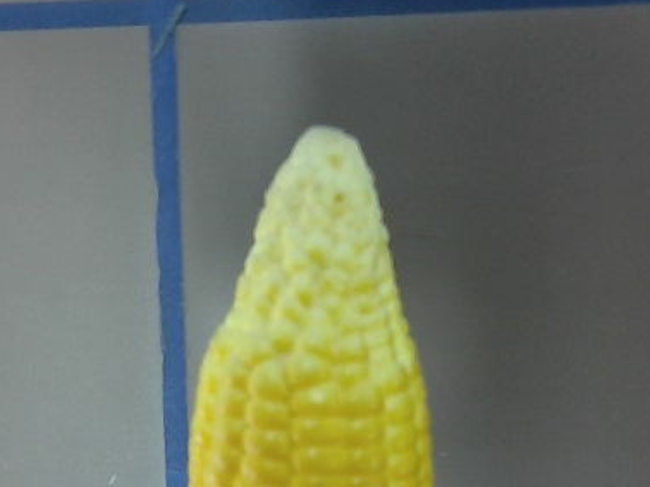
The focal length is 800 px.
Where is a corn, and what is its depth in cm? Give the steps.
Location: (310, 441)
Endpoints: (193, 424), (429, 424)
Span in the image = 429 - 193 = 236 px
Physical span ≈ 3.6 cm
Depth = focal length · physical span / span in the image = 800 · 3.6 / 236 = 12.2 cm
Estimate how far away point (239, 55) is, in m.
0.301
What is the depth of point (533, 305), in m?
0.309
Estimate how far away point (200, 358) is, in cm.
32.2
